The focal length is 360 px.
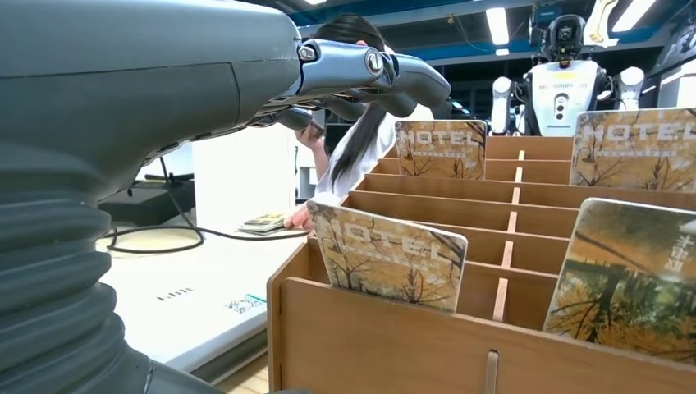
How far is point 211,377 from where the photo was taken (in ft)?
0.58
